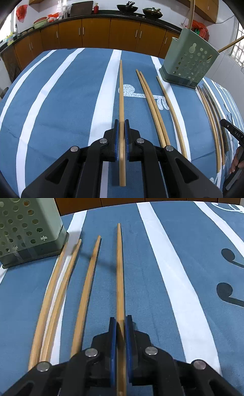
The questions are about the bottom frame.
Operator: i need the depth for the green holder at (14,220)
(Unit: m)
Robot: about 0.152 m
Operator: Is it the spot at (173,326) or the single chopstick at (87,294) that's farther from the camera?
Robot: the single chopstick at (87,294)
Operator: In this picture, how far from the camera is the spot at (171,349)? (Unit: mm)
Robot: about 118 mm
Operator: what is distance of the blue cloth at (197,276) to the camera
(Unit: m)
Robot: about 0.157 m
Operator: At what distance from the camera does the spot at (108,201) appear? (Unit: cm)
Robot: about 115.5 cm
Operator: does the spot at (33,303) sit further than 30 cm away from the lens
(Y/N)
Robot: N
